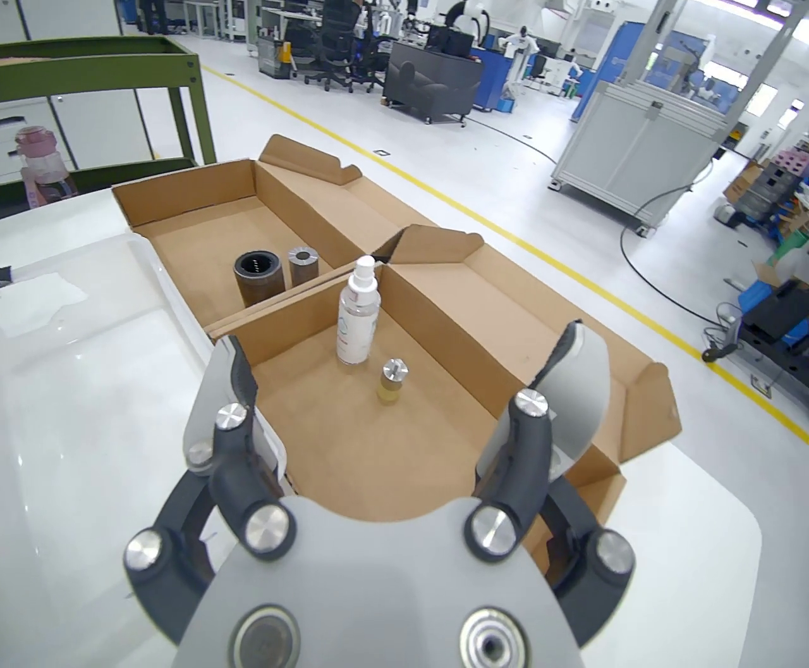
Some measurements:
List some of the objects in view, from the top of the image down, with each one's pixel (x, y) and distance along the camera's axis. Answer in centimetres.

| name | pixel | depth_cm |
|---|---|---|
| black office chair | [334, 47] | 354.5 |
| black office chair | [374, 52] | 377.3 |
| black office chair | [539, 64] | 597.3 |
| blue cabinet | [497, 67] | 382.1 |
| gray machine cabinet | [636, 148] | 215.3 |
| cardboard box | [198, 221] | 47.8 |
| small steel cylinder | [303, 261] | 38.3 |
| dark metal hollow cylinder | [258, 275] | 32.9 |
| white spray bottle | [359, 301] | 28.1 |
| small steel cylinder | [394, 372] | 29.9 |
| cardboard box | [401, 433] | 31.1 |

